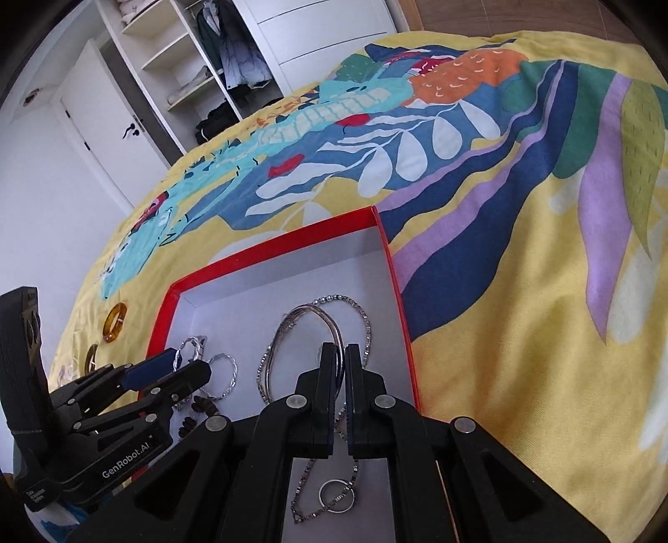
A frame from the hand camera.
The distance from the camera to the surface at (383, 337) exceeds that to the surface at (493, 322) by 2.6 cm.
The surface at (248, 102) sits 120.5 cm from the camera.
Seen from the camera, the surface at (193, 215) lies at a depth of 39.0 cm.
